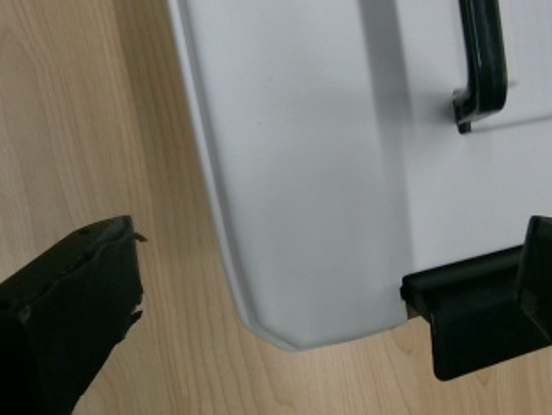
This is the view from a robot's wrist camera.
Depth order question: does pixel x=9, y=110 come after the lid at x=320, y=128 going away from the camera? Yep
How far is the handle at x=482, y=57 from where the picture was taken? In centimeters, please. 10.4 cm
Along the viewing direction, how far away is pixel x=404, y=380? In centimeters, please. 29.1 cm
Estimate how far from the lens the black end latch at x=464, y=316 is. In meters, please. 0.122 m
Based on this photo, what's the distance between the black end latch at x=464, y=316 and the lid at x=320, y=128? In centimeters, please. 7.7 cm
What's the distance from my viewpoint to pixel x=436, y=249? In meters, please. 0.129 m
